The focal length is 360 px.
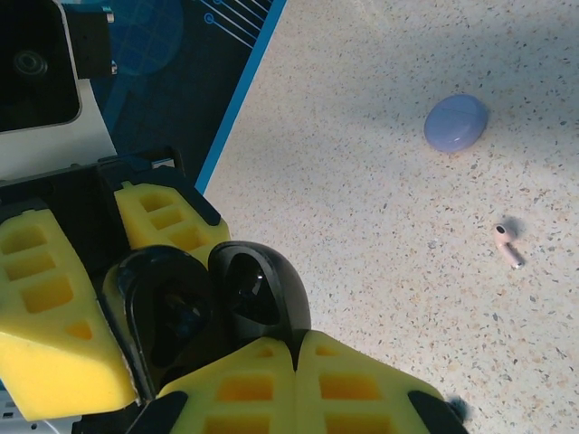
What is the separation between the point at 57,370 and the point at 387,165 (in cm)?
32.3

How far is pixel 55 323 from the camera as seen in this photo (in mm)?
81

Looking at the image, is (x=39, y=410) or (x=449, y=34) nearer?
(x=39, y=410)

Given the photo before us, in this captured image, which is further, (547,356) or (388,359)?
(388,359)

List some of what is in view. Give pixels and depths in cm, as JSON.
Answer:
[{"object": "lavender round case", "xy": [456, 123], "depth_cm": 28.5}, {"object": "pale pink earbud", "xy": [507, 245], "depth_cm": 25.0}]

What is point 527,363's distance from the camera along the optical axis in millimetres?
223

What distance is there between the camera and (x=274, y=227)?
46.5cm

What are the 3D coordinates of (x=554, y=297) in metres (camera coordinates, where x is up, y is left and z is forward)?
(-0.048, -0.167, 0.222)

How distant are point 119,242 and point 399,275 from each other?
0.235m

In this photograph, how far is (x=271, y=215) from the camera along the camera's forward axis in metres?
0.475

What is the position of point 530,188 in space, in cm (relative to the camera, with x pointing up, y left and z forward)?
(2.3, -17.0, 24.9)

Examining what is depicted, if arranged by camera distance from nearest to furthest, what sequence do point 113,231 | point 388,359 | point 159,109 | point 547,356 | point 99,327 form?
1. point 99,327
2. point 113,231
3. point 547,356
4. point 388,359
5. point 159,109

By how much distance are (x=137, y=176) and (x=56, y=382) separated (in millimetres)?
74

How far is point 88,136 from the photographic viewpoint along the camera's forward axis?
0.144m

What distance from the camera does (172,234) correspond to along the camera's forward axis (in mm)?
113

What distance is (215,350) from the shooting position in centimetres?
8.8

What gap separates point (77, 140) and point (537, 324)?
0.905ft

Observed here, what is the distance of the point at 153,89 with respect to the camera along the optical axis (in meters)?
0.626
